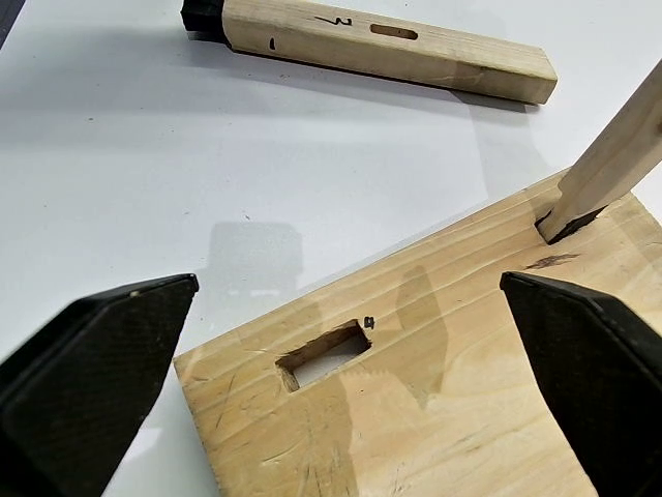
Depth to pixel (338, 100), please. Its depth is about 0.203m.
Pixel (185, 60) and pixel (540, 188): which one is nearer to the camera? The nearer one is pixel (540, 188).
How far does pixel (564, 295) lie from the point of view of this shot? Estimated at 0.072m.
